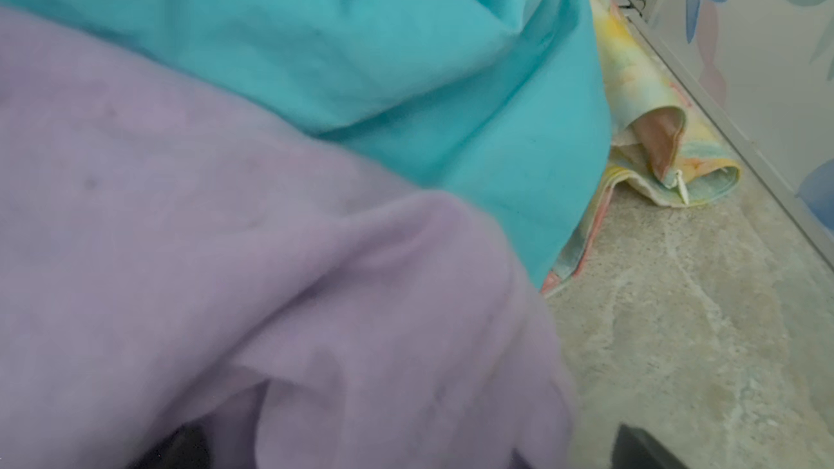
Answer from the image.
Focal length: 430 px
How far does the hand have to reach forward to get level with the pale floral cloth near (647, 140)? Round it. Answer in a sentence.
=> The forward distance from the fingertips along the tool axis to the pale floral cloth near (647, 140) is 11 centimetres.
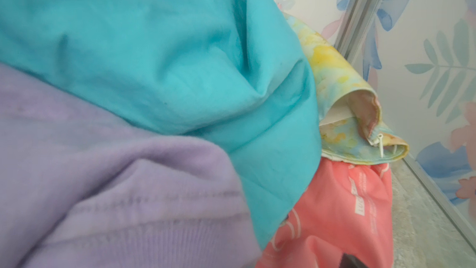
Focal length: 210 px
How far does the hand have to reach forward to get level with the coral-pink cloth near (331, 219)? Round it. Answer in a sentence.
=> The forward distance from the fingertips along the tool axis to the coral-pink cloth near (331, 219) is 4 centimetres.
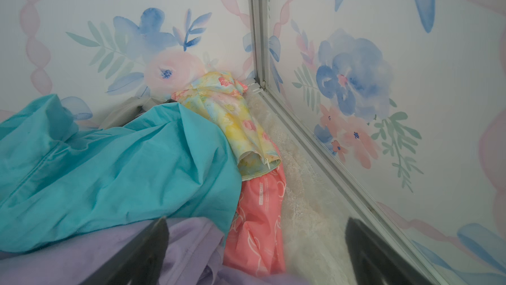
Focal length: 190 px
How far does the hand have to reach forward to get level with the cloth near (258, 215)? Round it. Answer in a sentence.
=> The forward distance from the fingertips along the tool axis to the cloth near (258, 215) is 13 centimetres.
